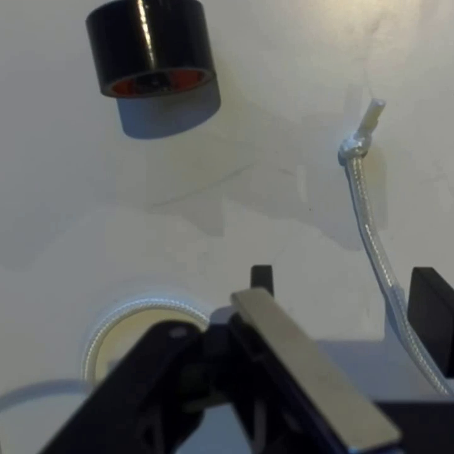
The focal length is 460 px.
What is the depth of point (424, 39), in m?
0.186
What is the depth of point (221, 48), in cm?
19.9
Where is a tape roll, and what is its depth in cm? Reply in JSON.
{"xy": [149, 40], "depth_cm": 16.2}
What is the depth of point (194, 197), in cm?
21.1
